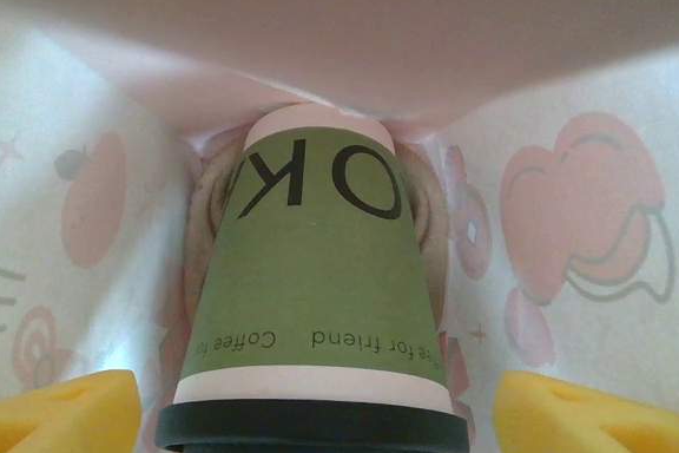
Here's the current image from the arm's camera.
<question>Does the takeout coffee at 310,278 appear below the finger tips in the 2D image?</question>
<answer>No.</answer>
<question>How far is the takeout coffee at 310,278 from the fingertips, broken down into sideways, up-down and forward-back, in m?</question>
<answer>0.001 meters to the left; 0.013 meters up; 0.022 meters forward.</answer>
